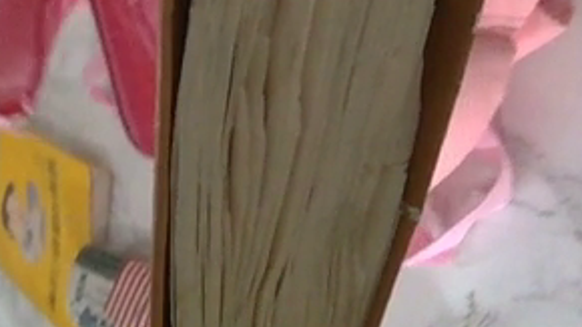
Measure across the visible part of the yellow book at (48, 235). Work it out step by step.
True size ≈ 14.7 cm
Edge pixels: (44, 316), (53, 144)
Apparent size = √((53 − 44)² + (316 − 144)²) = 172 px
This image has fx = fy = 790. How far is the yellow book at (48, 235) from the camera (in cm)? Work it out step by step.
Distance from the camera = focal length × true size ÷ apparent size = 790 × 14.7 ÷ 172 = 67.5 cm
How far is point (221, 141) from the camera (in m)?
0.059
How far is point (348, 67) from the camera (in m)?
0.059
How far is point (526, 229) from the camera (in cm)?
31.1
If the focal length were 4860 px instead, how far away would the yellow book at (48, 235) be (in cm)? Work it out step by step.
Distance from the camera = focal length × true size ÷ apparent size = 4860 × 14.7 ÷ 172 = 415.4 cm
